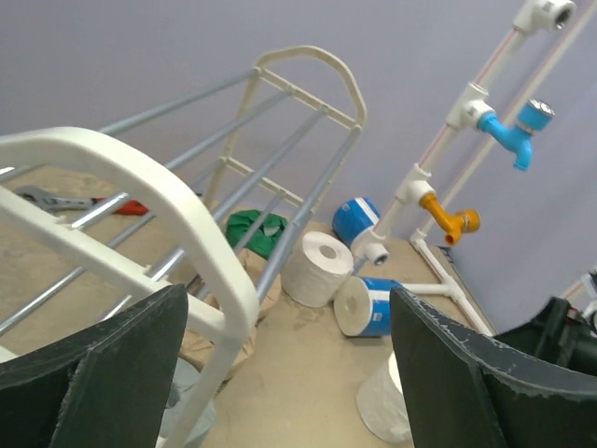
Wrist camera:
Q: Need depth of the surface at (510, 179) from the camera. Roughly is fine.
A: approximately 111 cm
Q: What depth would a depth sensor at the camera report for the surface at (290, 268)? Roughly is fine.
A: approximately 76 cm
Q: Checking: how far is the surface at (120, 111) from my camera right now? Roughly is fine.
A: approximately 76 cm
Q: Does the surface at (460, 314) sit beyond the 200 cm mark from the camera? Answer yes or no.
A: no
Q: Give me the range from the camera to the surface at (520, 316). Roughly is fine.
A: approximately 101 cm
